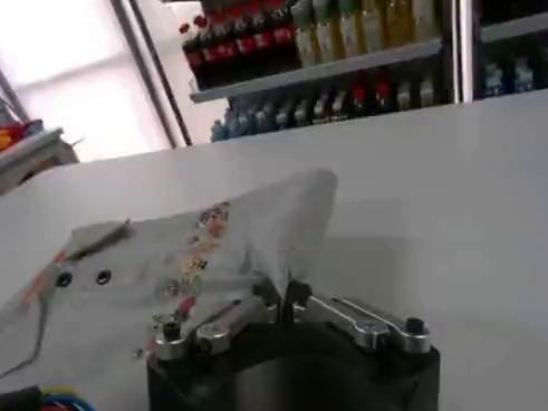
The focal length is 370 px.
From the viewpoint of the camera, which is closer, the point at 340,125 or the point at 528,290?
the point at 528,290

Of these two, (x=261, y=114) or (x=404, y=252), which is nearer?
(x=404, y=252)

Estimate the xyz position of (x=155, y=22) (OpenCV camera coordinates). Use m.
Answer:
(-0.640, -0.983, 1.997)

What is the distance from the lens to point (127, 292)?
0.300 metres

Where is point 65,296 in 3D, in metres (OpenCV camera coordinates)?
(-0.185, 0.081, 0.323)

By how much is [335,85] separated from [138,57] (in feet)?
4.260

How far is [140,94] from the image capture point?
2.307 metres

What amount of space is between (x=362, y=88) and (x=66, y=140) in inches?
94.23

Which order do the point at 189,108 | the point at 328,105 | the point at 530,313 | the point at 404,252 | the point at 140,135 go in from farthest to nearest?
the point at 140,135 → the point at 189,108 → the point at 328,105 → the point at 404,252 → the point at 530,313

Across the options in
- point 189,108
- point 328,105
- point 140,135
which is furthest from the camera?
point 140,135

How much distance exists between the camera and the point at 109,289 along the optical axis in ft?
1.018

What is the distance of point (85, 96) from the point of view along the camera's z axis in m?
2.476

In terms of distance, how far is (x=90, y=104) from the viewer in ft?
8.180

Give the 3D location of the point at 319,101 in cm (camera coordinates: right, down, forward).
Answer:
(16.9, -38.7, 138.1)

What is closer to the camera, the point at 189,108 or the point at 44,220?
the point at 44,220

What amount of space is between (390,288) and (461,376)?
0.072 meters

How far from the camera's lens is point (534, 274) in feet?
0.741

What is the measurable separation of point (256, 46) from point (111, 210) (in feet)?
3.161

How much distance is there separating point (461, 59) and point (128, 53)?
184.7 centimetres

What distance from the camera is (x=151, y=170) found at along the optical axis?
59.1cm

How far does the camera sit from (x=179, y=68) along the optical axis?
2094 mm

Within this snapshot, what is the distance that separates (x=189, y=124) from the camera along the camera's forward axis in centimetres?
227.0

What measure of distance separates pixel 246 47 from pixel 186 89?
963 millimetres
